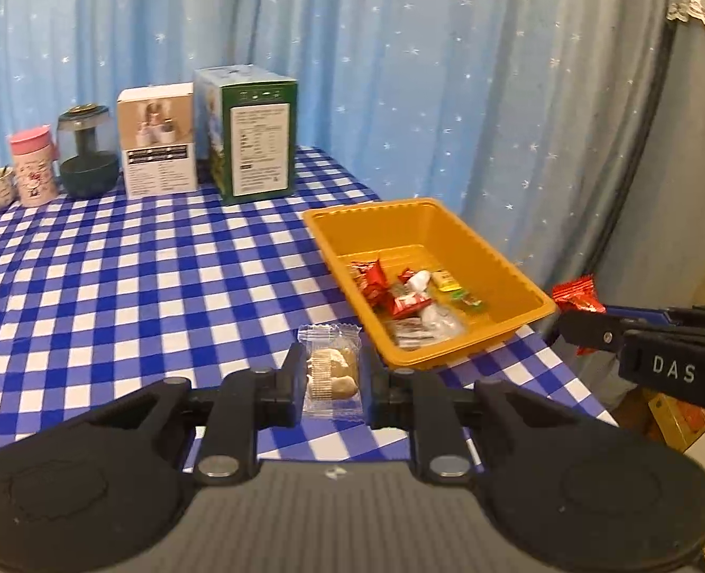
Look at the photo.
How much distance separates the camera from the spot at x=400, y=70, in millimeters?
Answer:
847 mm, roughly.
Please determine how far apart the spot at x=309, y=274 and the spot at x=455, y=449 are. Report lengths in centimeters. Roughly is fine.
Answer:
Around 45 cm, point to point.
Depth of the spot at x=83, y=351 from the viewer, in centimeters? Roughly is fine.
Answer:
About 35 cm from the camera.
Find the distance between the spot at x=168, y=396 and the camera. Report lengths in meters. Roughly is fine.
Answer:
0.09 m from the camera.
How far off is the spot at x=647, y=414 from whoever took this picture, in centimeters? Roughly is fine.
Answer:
I'd estimate 105 cm.
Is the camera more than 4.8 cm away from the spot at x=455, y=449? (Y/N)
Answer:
Y.
